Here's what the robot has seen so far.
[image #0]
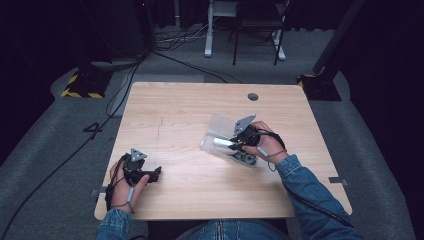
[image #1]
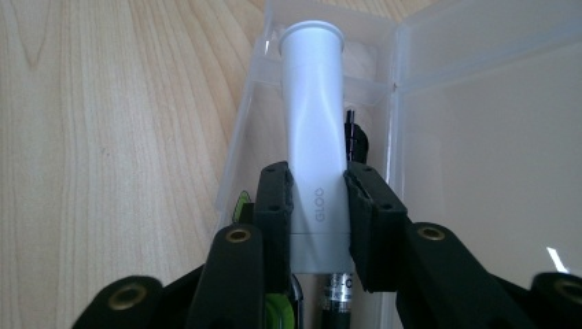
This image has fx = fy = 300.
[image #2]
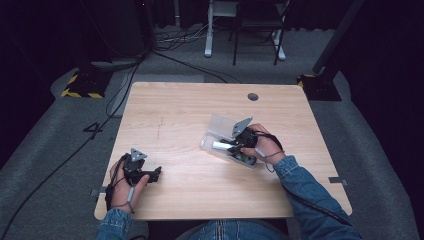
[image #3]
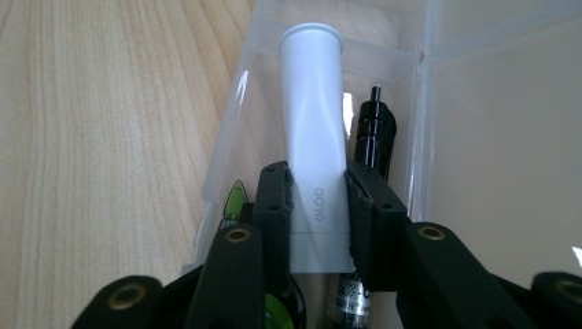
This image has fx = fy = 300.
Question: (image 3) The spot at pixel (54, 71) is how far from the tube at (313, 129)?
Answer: 11.7 centimetres

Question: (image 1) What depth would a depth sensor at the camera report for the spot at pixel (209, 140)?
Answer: 14.8 centimetres

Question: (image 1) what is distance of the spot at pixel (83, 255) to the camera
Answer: 12.6 centimetres

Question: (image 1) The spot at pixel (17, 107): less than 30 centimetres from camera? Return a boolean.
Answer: True

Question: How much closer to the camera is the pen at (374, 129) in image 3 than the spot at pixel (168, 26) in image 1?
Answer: 5.1 centimetres

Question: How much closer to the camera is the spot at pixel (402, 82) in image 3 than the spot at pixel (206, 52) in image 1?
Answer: 2.3 centimetres

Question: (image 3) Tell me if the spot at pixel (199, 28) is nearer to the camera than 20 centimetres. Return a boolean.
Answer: True

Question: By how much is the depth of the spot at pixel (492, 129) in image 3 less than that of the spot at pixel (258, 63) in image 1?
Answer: 2.6 centimetres

